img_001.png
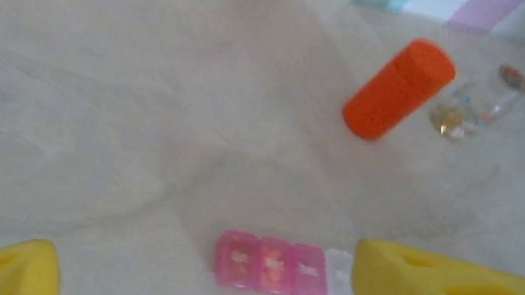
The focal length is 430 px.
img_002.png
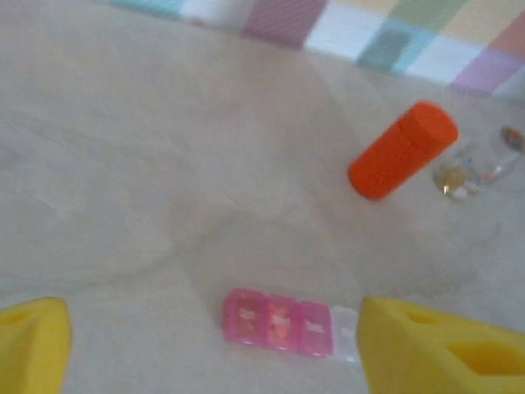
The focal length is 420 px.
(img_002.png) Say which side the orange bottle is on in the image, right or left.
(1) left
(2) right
(2)
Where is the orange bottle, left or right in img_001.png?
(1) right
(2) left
(1)
